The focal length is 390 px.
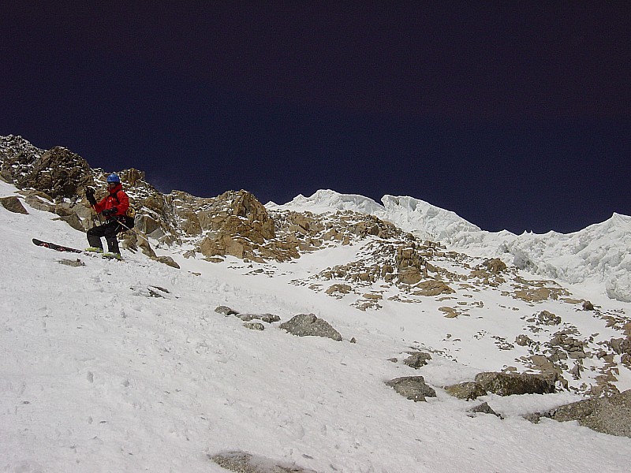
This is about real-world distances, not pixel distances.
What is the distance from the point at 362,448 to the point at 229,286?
14078 mm

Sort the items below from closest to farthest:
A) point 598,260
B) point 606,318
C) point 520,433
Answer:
point 520,433
point 606,318
point 598,260

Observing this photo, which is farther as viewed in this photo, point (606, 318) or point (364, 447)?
point (606, 318)

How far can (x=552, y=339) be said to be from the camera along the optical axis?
31.9 metres

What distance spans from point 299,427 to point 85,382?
270cm

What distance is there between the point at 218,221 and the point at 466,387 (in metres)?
71.8

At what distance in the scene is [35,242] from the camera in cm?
1538

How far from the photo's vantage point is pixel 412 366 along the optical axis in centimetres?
929

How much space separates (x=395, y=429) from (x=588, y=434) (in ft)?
11.3

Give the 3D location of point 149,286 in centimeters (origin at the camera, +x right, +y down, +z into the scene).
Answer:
(-507, 153, 1193)

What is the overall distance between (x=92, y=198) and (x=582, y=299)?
52049mm

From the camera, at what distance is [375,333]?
49.8ft

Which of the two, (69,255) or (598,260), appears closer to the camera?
(69,255)

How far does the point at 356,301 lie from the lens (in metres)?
42.3

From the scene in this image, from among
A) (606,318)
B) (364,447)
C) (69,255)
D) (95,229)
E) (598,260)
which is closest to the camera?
(364,447)

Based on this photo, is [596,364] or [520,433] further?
[596,364]

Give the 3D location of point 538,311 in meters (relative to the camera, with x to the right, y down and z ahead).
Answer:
(22.76, 7.69, 39.88)

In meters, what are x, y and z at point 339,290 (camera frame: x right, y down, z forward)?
(2.83, 6.36, 45.94)

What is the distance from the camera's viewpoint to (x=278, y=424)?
4.95m

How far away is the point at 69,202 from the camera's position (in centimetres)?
5109

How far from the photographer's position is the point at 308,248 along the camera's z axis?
7750cm

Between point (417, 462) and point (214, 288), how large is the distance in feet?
41.8

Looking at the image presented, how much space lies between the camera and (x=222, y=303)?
12727 millimetres
